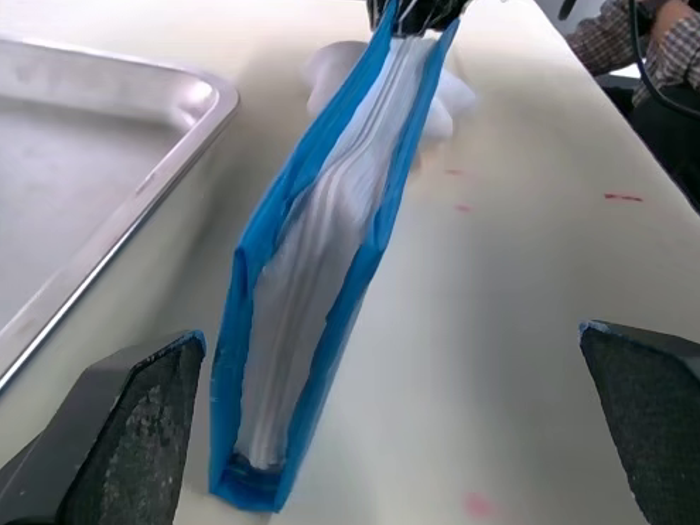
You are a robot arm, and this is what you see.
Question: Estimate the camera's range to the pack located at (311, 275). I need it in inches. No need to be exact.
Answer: 5 inches

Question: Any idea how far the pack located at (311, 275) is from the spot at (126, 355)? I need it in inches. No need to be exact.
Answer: 2 inches

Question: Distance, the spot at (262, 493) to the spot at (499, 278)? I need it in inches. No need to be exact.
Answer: 5 inches

